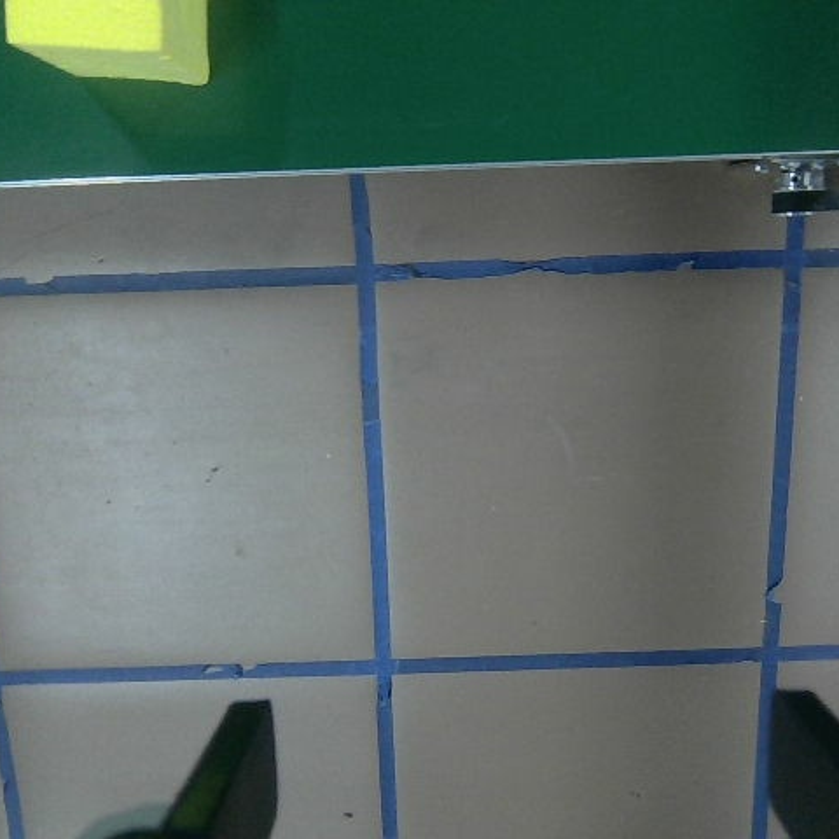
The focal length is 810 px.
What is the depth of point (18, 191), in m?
0.441
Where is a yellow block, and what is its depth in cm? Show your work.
Pixel: (116, 39)
Edge pixels: (9, 42), (207, 42)
Span in pixels = 207 - 9 = 198 px
Physical span ≈ 7.8 cm
Depth = focal length * physical span / span in pixels = 810 * 7.8 / 198 = 31.9 cm
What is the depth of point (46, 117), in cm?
36.7
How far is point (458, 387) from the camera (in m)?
0.464
